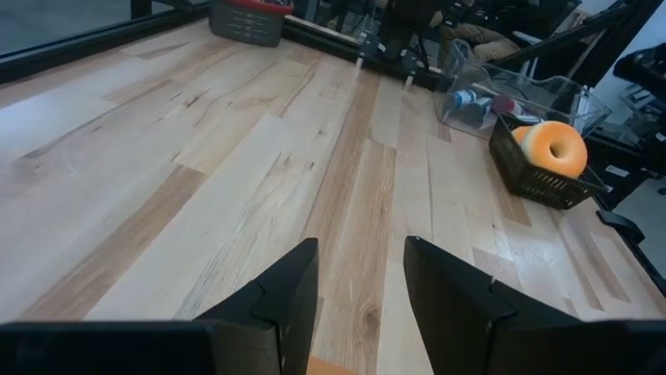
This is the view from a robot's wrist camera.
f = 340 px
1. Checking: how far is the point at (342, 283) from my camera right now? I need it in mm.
260 mm.
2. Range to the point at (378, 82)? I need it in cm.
63.8 cm.
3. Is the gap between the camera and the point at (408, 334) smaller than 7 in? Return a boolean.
False
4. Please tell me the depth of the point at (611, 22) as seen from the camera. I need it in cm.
57.4 cm.
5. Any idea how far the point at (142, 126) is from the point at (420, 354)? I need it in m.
0.328 m.
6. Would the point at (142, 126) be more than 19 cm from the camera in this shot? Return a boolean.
True
